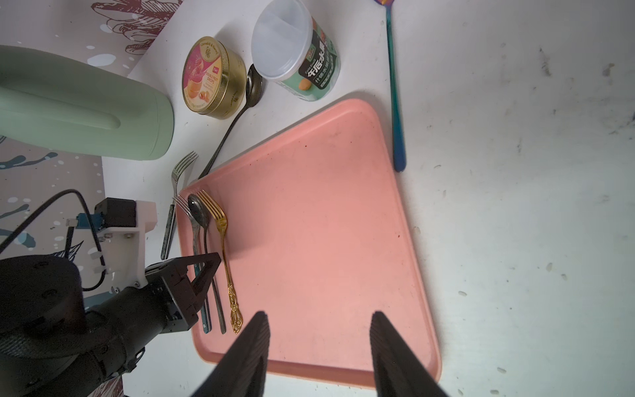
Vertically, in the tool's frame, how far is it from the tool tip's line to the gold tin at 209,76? Nudge it 3.5in up.
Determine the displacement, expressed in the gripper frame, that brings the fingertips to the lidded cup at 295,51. Should be 0.9in to the left, 4.2in up and 6.6in forward.
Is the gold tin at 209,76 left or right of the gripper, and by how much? I'd say 6.1in to the left.
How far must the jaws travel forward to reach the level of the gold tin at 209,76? About 11.1in along the axis.
